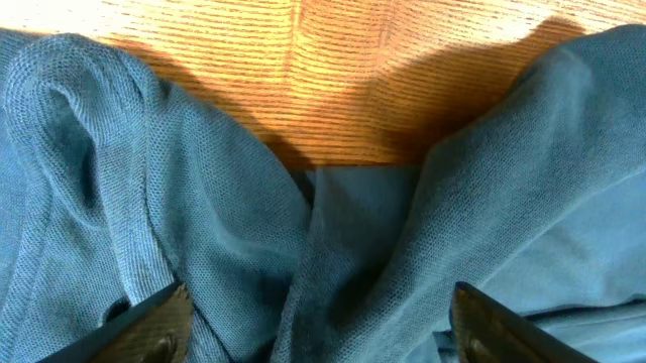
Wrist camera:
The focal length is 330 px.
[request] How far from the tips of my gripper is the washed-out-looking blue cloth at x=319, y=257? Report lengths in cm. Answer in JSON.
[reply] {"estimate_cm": 3.6}
